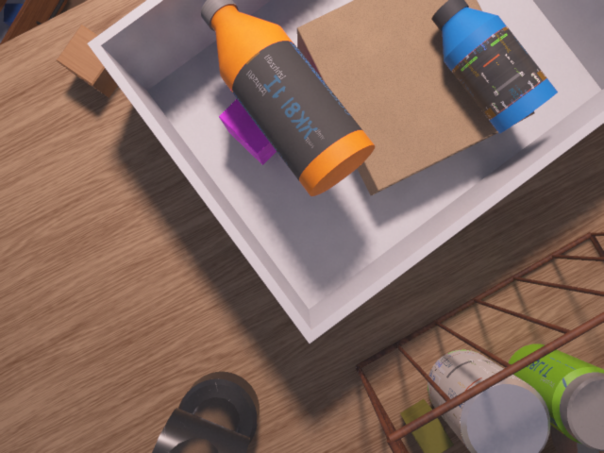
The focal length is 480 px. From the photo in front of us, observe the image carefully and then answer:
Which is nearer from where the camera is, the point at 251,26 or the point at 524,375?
the point at 251,26

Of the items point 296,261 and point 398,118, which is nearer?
point 398,118

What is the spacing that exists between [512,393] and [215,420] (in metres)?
0.247

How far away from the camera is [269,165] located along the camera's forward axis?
0.502 metres

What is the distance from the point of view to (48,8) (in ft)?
4.514

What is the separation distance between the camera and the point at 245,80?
380 mm

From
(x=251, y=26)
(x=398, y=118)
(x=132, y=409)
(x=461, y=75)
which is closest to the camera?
(x=251, y=26)

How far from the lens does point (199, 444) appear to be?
34.8cm

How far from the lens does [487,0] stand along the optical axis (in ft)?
1.667

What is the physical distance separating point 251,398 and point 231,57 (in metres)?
0.314

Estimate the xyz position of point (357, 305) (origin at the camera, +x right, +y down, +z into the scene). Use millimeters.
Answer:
(44, 63, 381)

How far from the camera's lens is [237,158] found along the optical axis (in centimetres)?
50.2

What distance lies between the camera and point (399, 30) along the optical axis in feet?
1.489

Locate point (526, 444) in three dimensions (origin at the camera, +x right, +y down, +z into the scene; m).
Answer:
(0.181, 0.176, 0.388)

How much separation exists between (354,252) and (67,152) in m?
0.319

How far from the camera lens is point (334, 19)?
1.490 feet

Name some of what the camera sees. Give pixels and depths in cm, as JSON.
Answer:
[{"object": "box", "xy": [394, 84], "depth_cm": 45.2}, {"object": "cube", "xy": [87, 62], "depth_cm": 46.4}, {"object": "bottle", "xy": [491, 64], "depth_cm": 39.9}, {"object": "can", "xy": [492, 411], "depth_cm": 38.9}]

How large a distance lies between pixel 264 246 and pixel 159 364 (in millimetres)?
164
